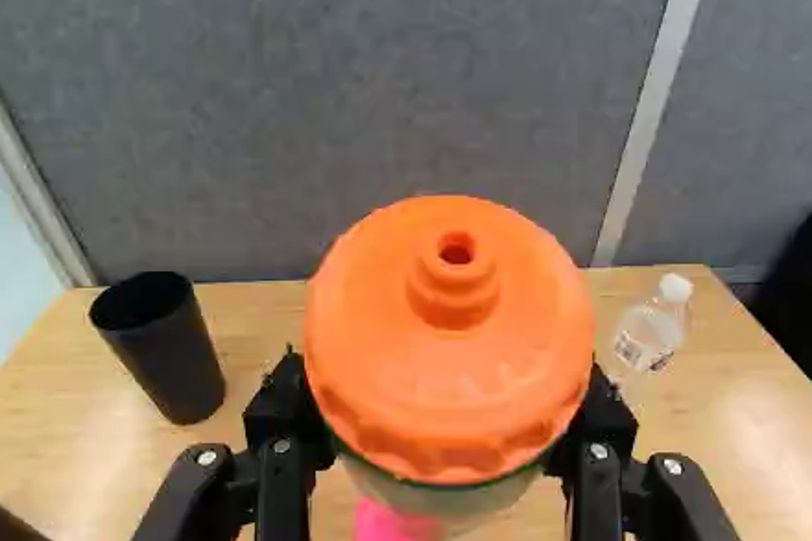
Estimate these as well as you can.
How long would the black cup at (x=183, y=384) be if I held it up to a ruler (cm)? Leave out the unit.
17.1
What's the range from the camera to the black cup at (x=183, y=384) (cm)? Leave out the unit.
46.2
